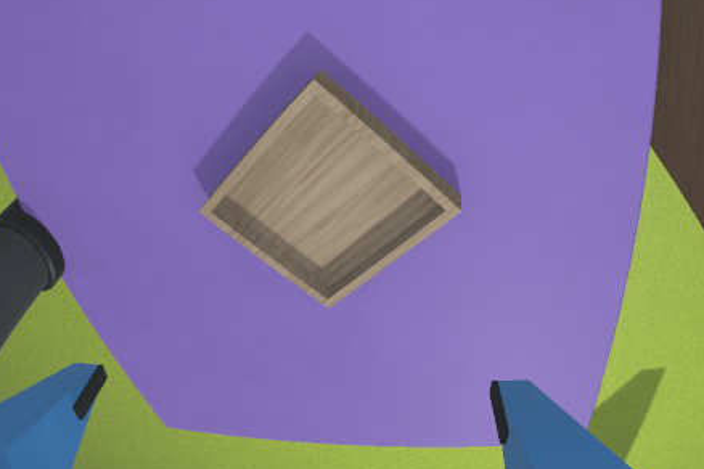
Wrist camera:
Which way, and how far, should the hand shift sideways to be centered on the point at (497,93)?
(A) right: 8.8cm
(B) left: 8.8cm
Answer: (A)
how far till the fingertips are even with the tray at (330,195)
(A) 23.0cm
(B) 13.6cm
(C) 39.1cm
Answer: (A)
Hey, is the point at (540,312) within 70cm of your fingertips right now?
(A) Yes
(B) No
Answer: (A)
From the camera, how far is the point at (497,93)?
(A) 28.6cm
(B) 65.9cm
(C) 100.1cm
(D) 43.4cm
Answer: (A)
